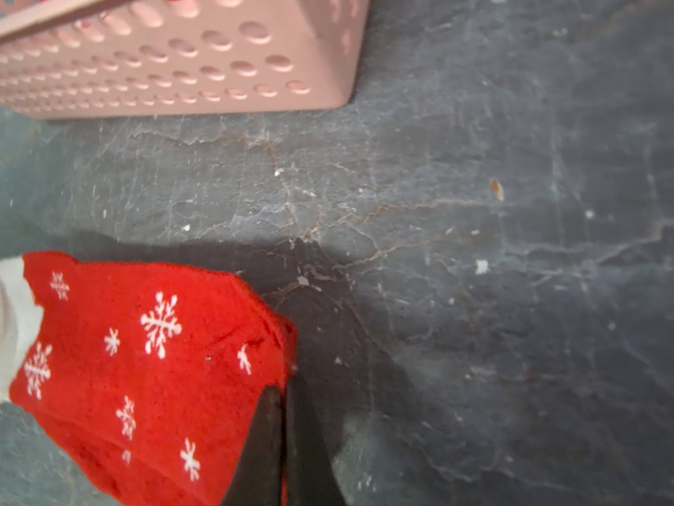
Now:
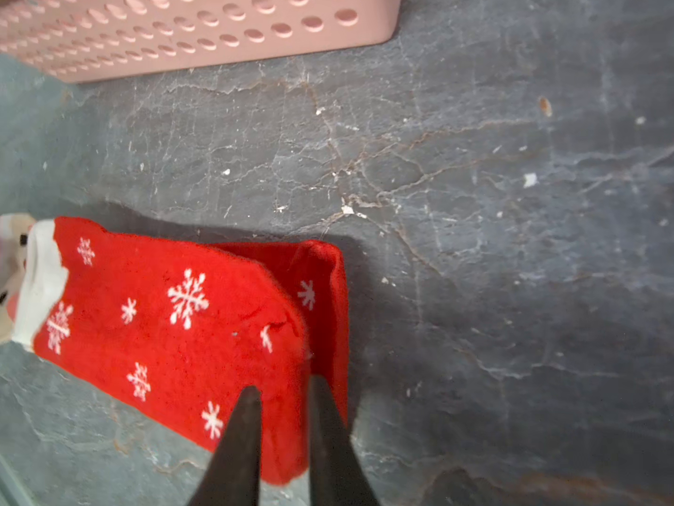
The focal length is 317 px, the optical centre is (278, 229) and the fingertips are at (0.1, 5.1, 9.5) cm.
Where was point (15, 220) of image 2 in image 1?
out of view
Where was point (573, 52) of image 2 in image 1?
[525, 135]
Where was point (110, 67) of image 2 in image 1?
[74, 109]
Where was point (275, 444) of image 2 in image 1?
out of view
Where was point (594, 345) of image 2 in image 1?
[543, 452]
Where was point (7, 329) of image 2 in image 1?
out of view
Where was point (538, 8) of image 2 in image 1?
[491, 85]
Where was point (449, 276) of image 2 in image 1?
[401, 362]
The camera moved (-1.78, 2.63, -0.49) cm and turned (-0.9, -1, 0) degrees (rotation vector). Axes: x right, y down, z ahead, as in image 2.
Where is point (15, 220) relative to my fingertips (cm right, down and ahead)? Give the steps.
Match in image 1: out of view, so can't triangulate
Depth by eye: about 21.2 cm
Right of the camera = (x - centre x) * depth / focal length = (15 - 278) * 21.2 / 317 = -17.6 cm
Down from the camera = (y - centre y) * depth / focal length = (220 - 229) * 21.2 / 317 = -0.6 cm
Offset = (right, down, depth) - fingertips = (-17.6, -0.6, 21.2) - (0.1, 5.1, 9.5) = (-17.7, -5.7, 11.7) cm
Would the fingertips close on that exact spot? no
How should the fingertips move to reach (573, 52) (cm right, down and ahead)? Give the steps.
Match in image 1: (525, 135)
Lens distortion: small
Without the rotation = (525, 135) rotated by (0.9, 1, 0) degrees = (535, 128)
Parallax in y = 128 - 52 = 76 px
Pixels from centre = 128 - 229 = -101 px
Depth = (focal length * move down - pixels from centre * move ahead) / parallax = (317 * 2.63 - (-101) * (-0.49)) / 76 = (833.71 - 49.49) / 76 = 784.22 / 76 = 10.3 cm
Right of the camera: about 9.6 cm
Down from the camera: about -5.4 cm
Offset = (right, down, depth) - fingertips = (9.6, -5.4, 10.3) - (0.1, 5.1, 9.5) = (9.5, -10.5, 0.8) cm
Would the fingertips close on that exact spot? no
